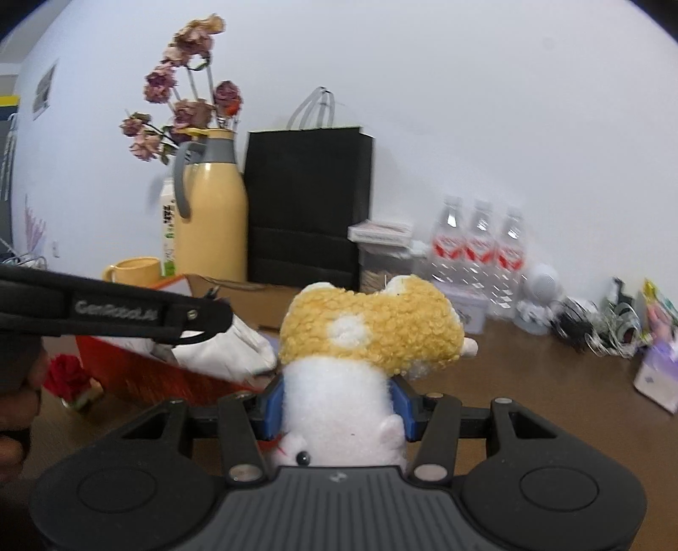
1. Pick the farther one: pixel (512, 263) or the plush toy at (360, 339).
pixel (512, 263)
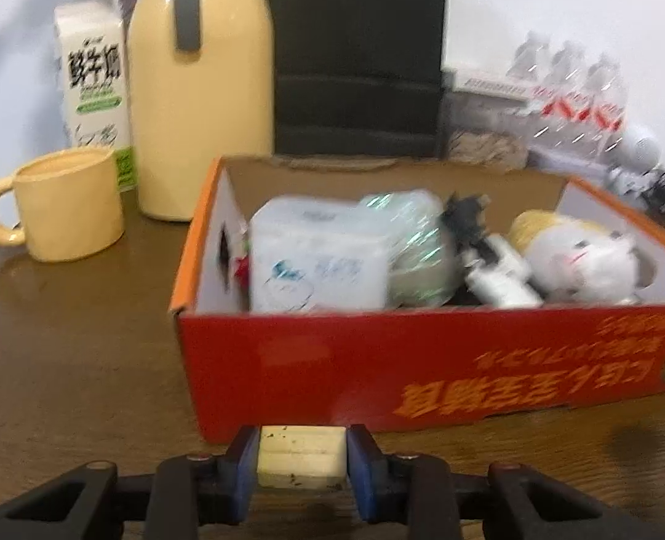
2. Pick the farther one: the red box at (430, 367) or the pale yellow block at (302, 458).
red box
